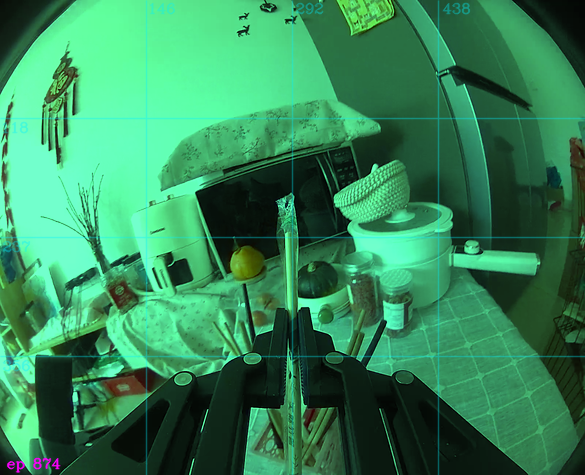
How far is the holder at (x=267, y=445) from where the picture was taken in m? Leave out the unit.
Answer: 0.172
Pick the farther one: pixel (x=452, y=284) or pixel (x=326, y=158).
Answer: pixel (x=326, y=158)
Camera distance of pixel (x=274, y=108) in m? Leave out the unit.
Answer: 0.484
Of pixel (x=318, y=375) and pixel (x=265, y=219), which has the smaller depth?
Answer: pixel (x=318, y=375)
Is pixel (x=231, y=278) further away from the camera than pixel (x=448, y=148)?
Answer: Yes.
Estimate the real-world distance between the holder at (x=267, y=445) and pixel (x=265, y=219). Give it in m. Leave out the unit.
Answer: 0.503
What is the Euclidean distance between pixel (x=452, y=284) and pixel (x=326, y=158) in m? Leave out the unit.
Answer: 0.452
